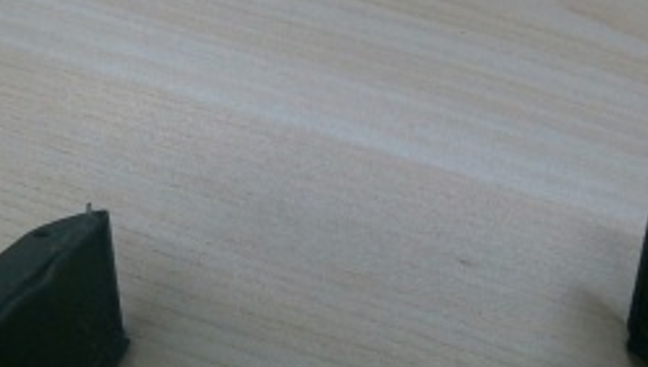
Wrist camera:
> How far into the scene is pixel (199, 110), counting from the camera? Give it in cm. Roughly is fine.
About 12 centimetres
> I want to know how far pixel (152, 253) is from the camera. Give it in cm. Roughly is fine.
About 11 centimetres
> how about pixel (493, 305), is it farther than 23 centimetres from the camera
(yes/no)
No
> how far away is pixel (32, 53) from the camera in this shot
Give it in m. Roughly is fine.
About 0.13 metres
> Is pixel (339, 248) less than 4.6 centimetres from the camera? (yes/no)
No
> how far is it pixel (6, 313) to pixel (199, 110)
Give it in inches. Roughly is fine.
About 3 inches
